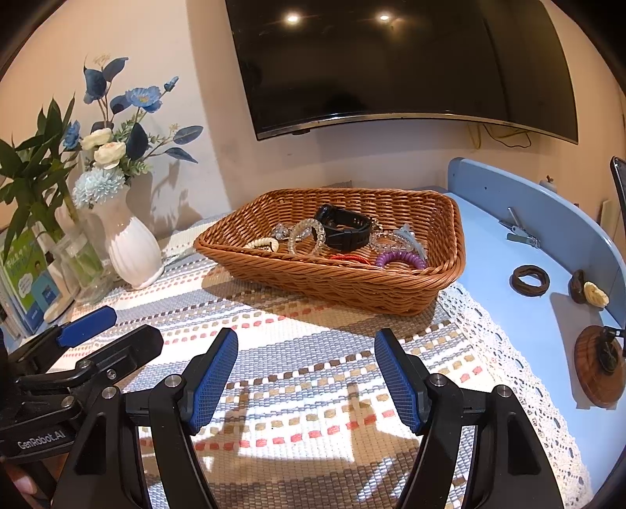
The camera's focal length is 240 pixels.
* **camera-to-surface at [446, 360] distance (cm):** 15.5
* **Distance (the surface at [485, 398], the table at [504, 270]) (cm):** 23.0
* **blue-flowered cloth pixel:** blue-flowered cloth not visible
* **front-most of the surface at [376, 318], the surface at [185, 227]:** surface at [376, 318]
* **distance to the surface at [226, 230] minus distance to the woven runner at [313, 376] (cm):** 13.5
